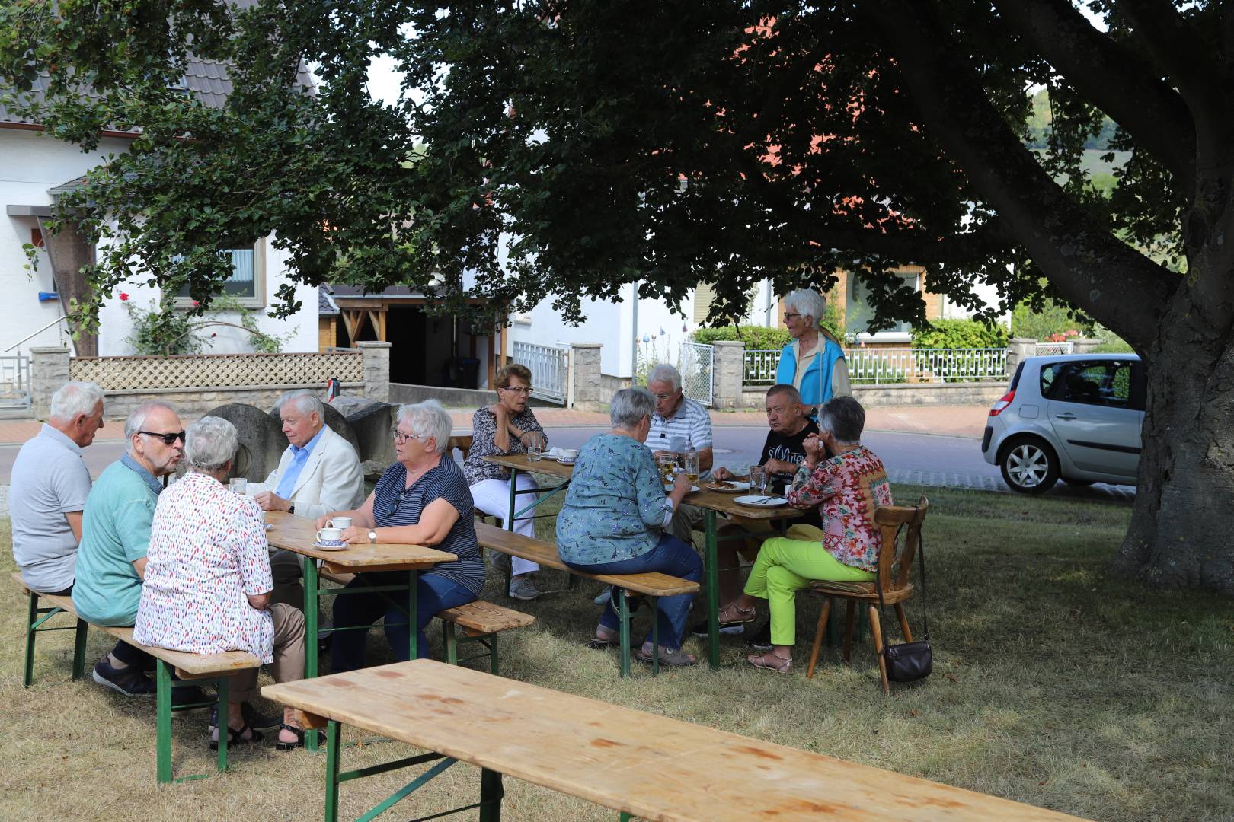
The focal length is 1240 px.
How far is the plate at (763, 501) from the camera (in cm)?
689.5
